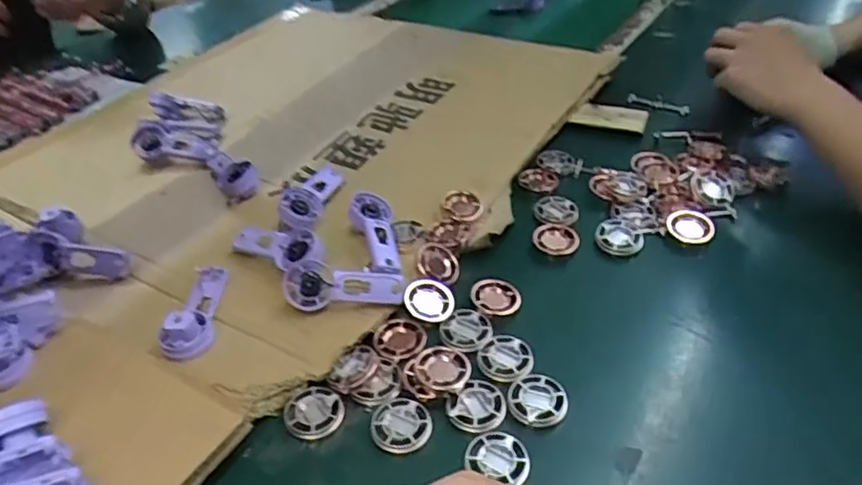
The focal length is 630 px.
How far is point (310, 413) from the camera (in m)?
0.435
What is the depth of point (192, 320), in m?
0.486
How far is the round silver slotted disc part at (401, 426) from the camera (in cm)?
42.9
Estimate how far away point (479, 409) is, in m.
0.432
